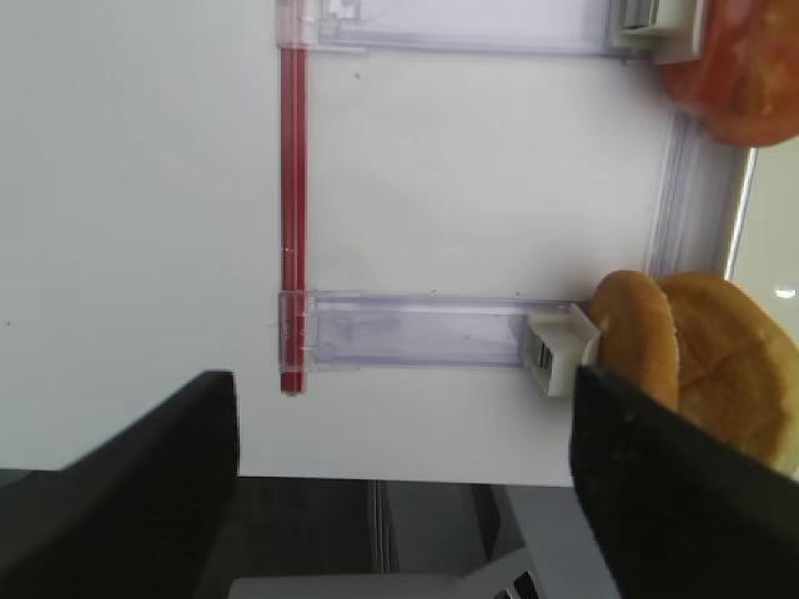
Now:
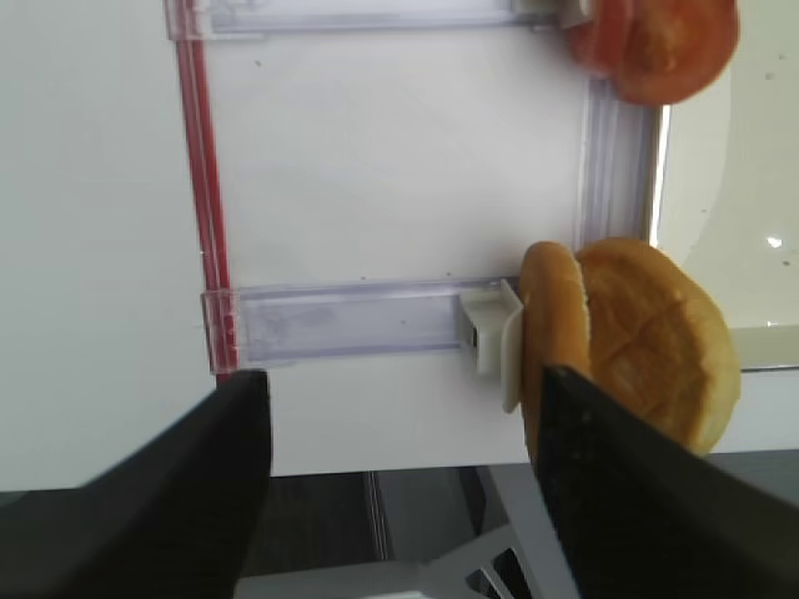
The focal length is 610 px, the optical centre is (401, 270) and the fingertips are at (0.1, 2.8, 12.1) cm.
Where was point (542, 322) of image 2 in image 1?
[630, 349]
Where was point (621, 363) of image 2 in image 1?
[691, 396]
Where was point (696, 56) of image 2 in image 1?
[794, 103]
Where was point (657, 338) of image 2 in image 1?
[734, 375]
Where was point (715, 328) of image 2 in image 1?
[795, 369]
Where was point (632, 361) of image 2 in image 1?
[704, 395]
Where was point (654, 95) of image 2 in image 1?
[746, 137]
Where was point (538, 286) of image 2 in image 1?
[625, 313]
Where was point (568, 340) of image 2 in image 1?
[660, 369]
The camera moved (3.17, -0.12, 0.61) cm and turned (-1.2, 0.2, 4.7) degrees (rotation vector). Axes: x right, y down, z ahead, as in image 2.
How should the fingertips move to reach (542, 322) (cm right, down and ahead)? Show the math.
Match in image 1: (630, 349)
Lens distortion: small
Corrected for the turn = (630, 349) rotated by (1.2, -0.2, -4.7) degrees = (632, 317)
Shift in x = 632 − 542 = 90 px
Pixels from centre = 632 − 401 = 231 px
Depth = (focal length × move right − pixels from centre × move ahead) ÷ shift = (610 × 3.17 − 231 × 0.61) ÷ 90 = (1933.7 − 140.91) ÷ 90 = 1792.79 ÷ 90 = 19.9 cm
Right of the camera = (x − centre x) × depth ÷ focal length = (542 − 401) × 19.9 ÷ 610 = 4.6 cm
Down from the camera = (y − centre y) × depth ÷ focal length = (322 − 270) × 19.9 ÷ 610 = 1.7 cm
Offset = (right, down, depth) − fingertips = (4.6, 1.7, 19.9) − (0.1, 2.8, 12.1) = (4.5, -1.1, 7.8) cm
If I closed now, would that point be between the fingertips? no
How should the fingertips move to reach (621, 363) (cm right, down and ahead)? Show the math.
Match in image 1: (691, 396)
Lens distortion: small
Corrected for the turn = (691, 396) rotated by (1.2, -0.2, -4.7) degrees = (696, 359)
Shift in x = 696 − 621 = 75 px
Pixels from centre = 696 − 401 = 295 px
Depth = (focal length × move right − pixels from centre × move ahead) ÷ shift = (610 × 3.17 − 295 × 0.61) ÷ 75 = (1933.7 − 179.95) ÷ 75 = 1753.75 ÷ 75 = 23.4 cm
Right of the camera = (x − centre x) × depth ÷ focal length = (621 − 401) × 23.4 ÷ 610 = 8.4 cm
Down from the camera = (y − centre y) × depth ÷ focal length = (363 − 270) × 23.4 ÷ 610 = 3.6 cm
Offset = (right, down, depth) − fingertips = (8.4, 3.6, 23.4) − (0.1, 2.8, 12.1) = (8.3, 0.8, 11.3) cm
If I closed now, would that point be between the fingertips? no
